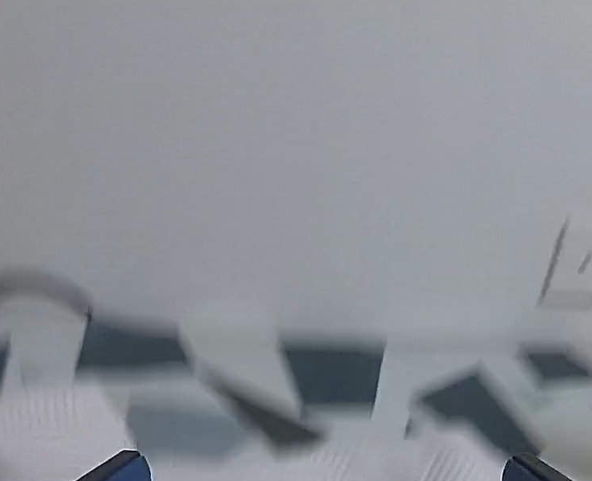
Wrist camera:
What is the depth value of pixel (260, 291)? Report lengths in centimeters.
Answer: 55.3
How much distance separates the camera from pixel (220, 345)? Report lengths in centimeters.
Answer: 55.3
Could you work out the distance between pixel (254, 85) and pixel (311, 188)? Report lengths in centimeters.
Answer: 10.5
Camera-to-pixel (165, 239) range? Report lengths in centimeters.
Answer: 51.4
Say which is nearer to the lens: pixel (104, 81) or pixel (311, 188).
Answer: pixel (104, 81)
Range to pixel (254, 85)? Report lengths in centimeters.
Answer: 48.5
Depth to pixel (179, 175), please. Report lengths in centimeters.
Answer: 49.7
